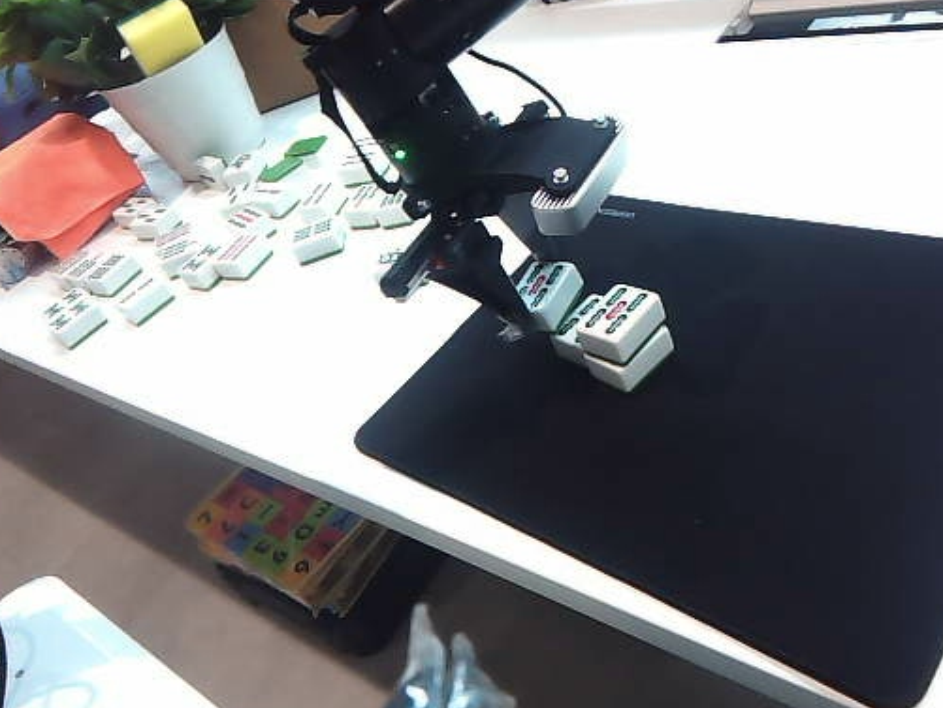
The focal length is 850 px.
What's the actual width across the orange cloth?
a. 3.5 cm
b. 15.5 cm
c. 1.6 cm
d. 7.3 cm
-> b
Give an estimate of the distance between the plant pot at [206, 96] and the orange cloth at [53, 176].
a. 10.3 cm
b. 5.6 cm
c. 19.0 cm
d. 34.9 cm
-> c
